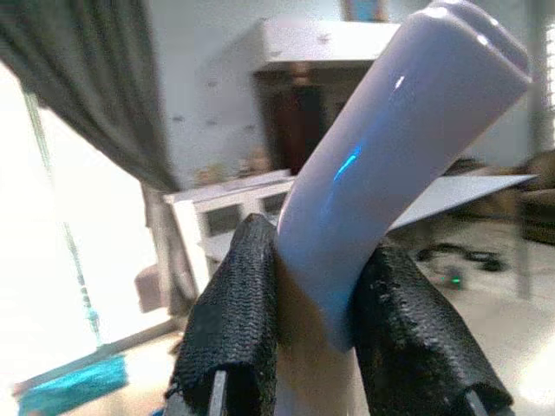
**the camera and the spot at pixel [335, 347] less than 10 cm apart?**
Yes.

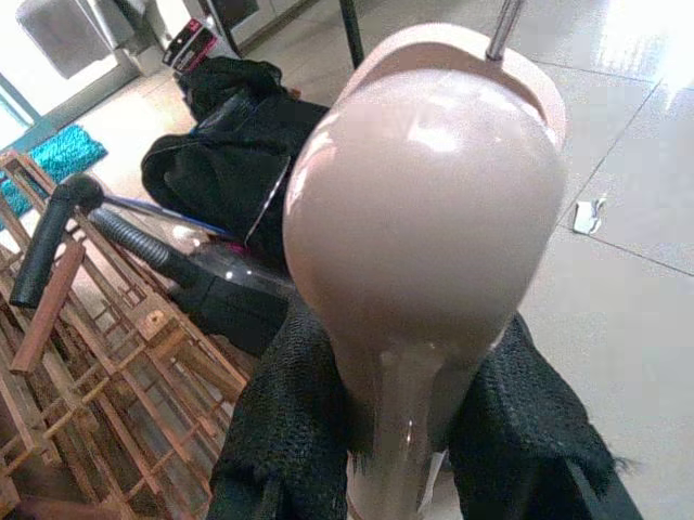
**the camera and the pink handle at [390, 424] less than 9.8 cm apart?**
Yes.

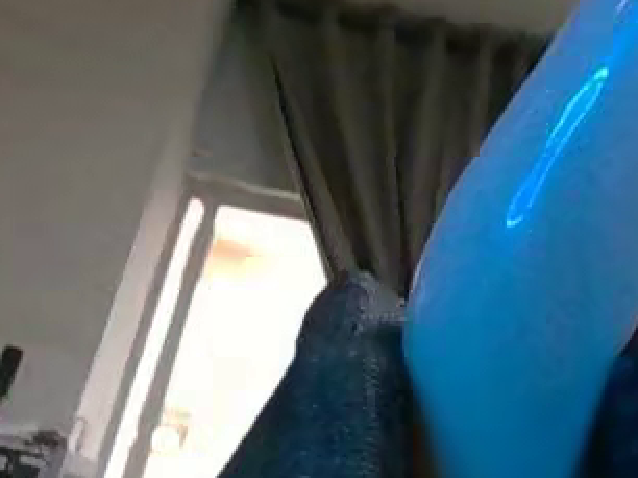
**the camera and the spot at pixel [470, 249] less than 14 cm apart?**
Yes.

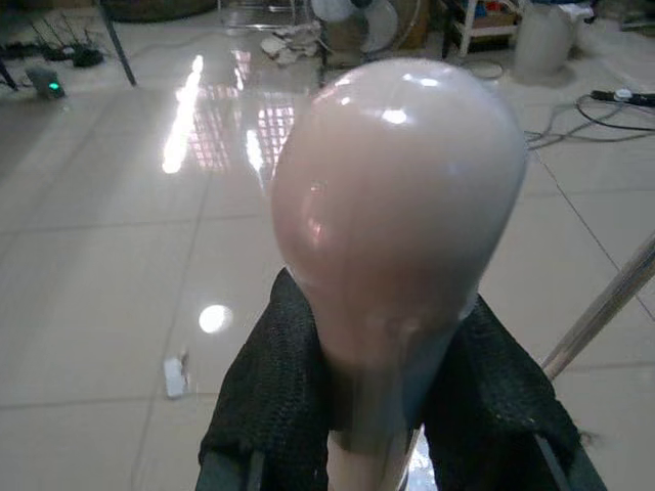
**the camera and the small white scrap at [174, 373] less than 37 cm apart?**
No.

